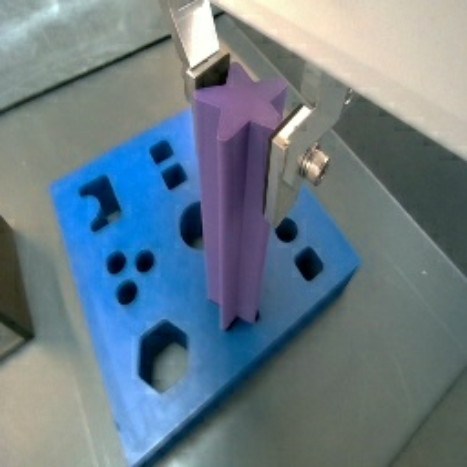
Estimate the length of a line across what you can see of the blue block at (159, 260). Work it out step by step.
Real size ≈ 24.0 cm
Endpoints: (78, 168), (255, 368)
Size in pixels = √((255 − 78)² + (368 − 168)²) = 267 px
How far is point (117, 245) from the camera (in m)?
0.268
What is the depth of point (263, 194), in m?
0.134
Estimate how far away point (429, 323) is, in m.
0.287
